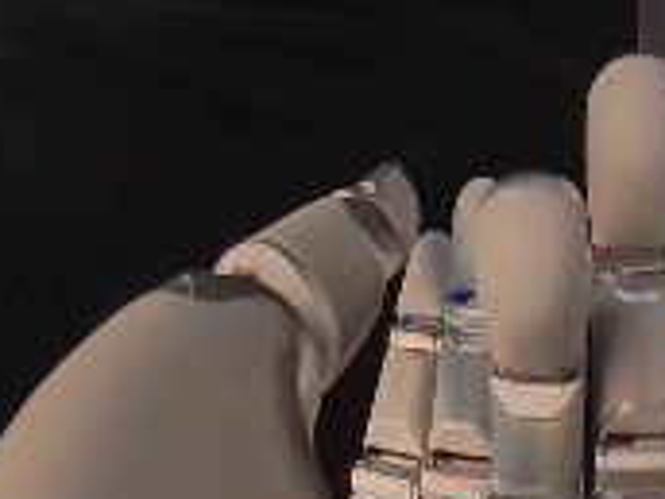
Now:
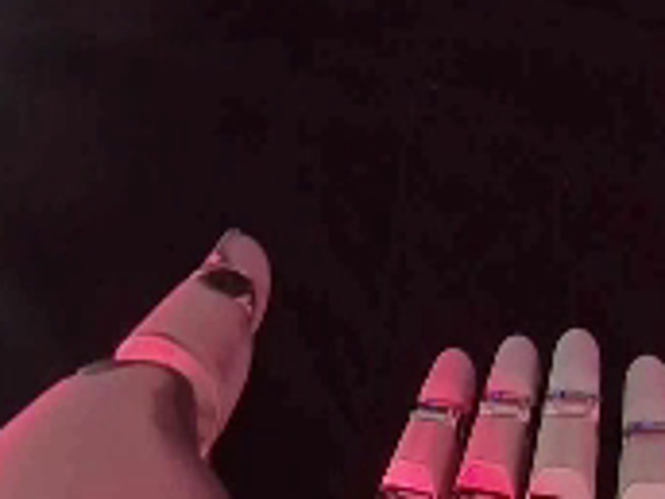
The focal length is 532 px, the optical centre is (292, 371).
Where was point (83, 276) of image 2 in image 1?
[1, 300]
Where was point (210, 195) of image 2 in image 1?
[135, 252]
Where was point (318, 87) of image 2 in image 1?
[251, 177]
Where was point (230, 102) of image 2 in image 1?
[167, 171]
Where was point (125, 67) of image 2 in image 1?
[75, 113]
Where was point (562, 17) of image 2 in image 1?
[478, 161]
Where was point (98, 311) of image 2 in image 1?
[11, 337]
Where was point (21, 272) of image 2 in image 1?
out of view
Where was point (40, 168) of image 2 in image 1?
out of view
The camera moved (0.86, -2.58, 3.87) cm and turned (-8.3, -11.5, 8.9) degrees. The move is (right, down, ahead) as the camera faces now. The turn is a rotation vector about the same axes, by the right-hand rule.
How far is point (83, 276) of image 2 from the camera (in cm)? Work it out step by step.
In image 1: (1, 300)
Lens distortion: too large to triangulate
Depth by eye ≈ 75.8 cm
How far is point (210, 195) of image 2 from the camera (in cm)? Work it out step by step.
In image 1: (135, 252)
Lens distortion: too large to triangulate
Depth by eye ≈ 69.4 cm
